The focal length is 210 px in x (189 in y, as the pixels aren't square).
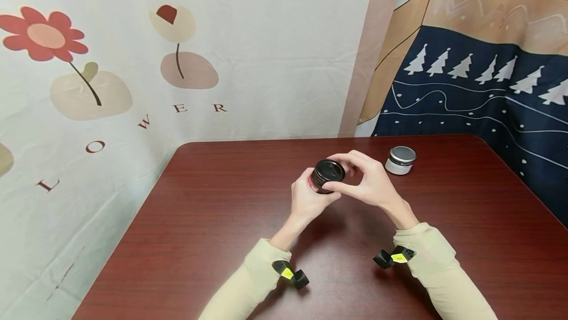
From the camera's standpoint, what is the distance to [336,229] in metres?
0.480

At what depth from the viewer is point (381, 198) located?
1.138ft

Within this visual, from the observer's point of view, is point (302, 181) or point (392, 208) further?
point (302, 181)

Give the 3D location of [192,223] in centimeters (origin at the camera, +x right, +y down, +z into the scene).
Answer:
(-24.7, 17.6, 51.9)

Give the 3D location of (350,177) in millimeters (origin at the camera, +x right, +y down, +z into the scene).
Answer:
(110, 38, 397)

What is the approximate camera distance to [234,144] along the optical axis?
73.8 cm

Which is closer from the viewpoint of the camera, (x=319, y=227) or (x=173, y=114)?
(x=319, y=227)

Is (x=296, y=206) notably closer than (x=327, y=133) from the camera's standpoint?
Yes

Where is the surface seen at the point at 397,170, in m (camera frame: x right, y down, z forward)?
(0.286, 0.033, 0.566)

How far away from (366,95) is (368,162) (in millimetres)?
305

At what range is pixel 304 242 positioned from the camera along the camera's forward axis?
46.8 cm

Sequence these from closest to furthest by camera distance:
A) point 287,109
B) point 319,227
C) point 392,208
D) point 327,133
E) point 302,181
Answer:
point 392,208 → point 302,181 → point 319,227 → point 287,109 → point 327,133

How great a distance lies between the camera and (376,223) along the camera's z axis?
481 mm

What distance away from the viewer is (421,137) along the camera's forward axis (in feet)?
2.194

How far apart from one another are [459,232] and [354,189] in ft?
1.049

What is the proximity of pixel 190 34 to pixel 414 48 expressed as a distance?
20.31 inches

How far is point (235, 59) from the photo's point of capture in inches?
20.11

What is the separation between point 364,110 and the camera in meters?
0.621

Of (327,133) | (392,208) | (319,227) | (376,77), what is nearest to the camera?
(392,208)

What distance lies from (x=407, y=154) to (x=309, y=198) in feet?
1.098

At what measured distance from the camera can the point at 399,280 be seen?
1.316ft

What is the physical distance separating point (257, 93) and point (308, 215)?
40.0cm

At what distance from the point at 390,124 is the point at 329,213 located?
37.8cm
